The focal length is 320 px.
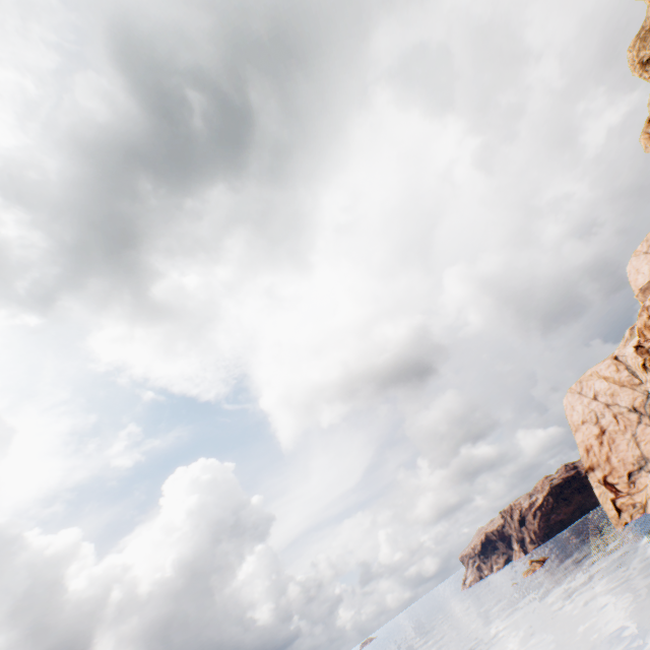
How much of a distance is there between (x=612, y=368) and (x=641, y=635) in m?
68.0

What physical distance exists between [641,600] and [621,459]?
5600 cm

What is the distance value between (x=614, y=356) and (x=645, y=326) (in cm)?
2387

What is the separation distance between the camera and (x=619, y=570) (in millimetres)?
47219

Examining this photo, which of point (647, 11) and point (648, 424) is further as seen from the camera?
point (648, 424)

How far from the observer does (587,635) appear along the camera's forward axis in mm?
35969

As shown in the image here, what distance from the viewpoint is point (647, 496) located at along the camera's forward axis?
65.9 meters

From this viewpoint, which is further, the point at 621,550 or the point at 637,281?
the point at 637,281

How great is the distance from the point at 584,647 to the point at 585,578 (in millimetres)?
26799

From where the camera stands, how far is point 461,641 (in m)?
70.3

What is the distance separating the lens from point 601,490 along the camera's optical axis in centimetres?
7669

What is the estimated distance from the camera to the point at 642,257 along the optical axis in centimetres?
7944

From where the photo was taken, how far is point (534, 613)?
54.5 metres

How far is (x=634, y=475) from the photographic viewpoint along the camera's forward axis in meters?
74.7

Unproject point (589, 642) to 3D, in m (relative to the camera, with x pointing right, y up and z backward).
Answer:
(27.88, -33.45, -34.25)

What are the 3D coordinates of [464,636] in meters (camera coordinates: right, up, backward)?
(31.18, -69.50, -72.56)

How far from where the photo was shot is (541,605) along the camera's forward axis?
55938mm

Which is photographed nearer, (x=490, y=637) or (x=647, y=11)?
(x=647, y=11)

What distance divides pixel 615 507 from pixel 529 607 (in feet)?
101

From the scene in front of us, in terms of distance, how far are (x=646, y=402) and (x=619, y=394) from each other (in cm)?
578

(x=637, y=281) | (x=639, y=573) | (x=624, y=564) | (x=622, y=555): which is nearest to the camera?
(x=639, y=573)

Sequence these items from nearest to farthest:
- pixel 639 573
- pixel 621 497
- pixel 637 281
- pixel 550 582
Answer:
1. pixel 639 573
2. pixel 550 582
3. pixel 621 497
4. pixel 637 281

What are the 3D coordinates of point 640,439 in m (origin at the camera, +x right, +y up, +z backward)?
(71.99, -26.08, -74.19)
